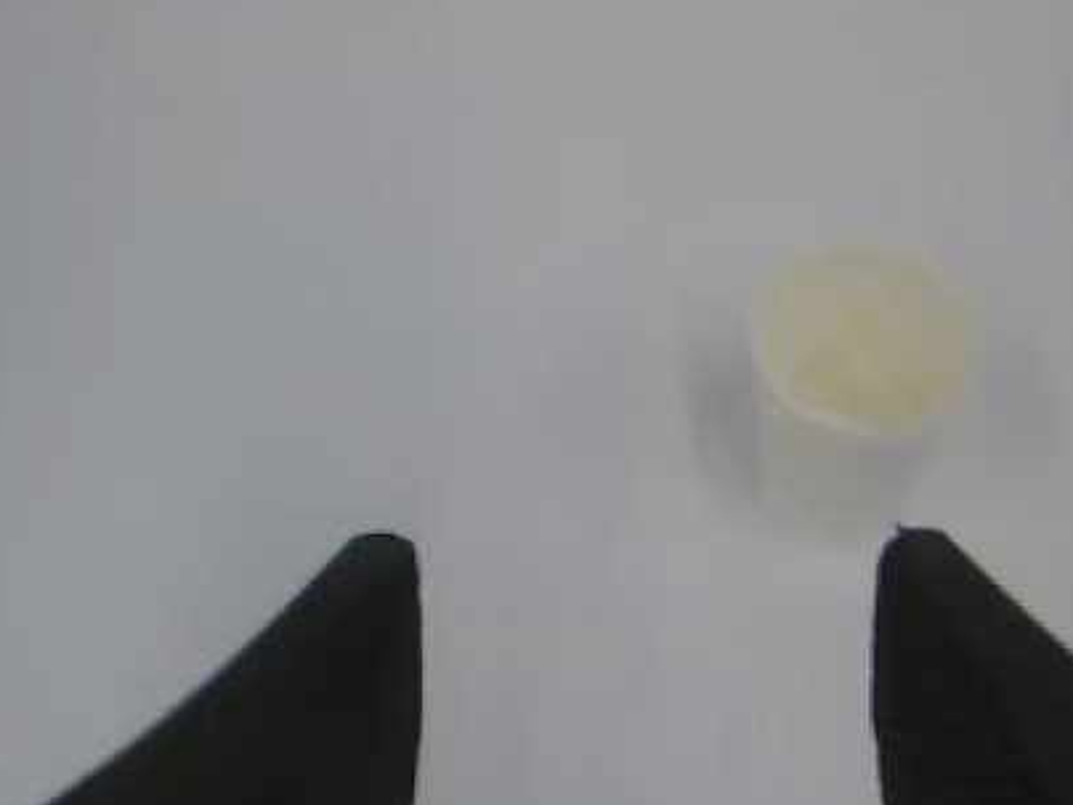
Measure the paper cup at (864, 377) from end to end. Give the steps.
True span ≈ 9.4 cm
Edge pixels: (856, 245), (874, 526)
Apparent span = √((874 - 856)² + (526 - 245)²) = 282 px
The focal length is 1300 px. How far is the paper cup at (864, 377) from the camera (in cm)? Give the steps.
Distance from the camera = focal length · true span / apparent span = 1300 · 9.4 / 282 = 43.3 cm
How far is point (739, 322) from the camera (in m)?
0.50
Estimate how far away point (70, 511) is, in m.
0.45
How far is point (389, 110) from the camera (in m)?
0.58
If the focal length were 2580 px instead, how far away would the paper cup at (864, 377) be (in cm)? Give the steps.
Distance from the camera = focal length · true span / apparent span = 2580 · 9.4 / 282 = 86.0 cm
